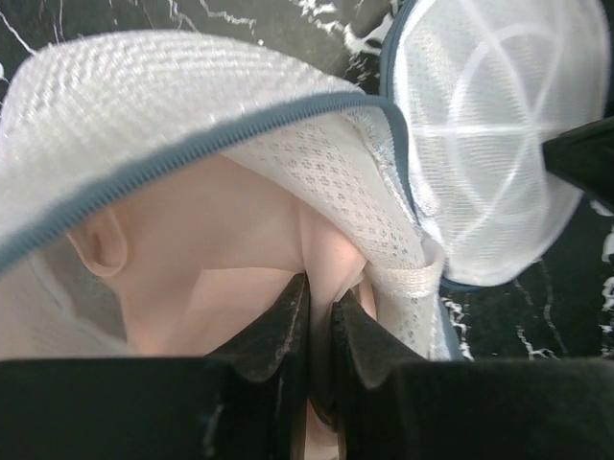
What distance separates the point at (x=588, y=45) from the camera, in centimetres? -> 21.2cm.
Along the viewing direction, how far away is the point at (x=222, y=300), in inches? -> 5.7in.
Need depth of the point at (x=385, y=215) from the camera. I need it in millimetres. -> 128mm.
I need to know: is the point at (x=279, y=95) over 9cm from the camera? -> Yes.
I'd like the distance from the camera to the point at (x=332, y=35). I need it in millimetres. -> 199mm.
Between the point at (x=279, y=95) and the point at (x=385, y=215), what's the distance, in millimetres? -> 47mm.
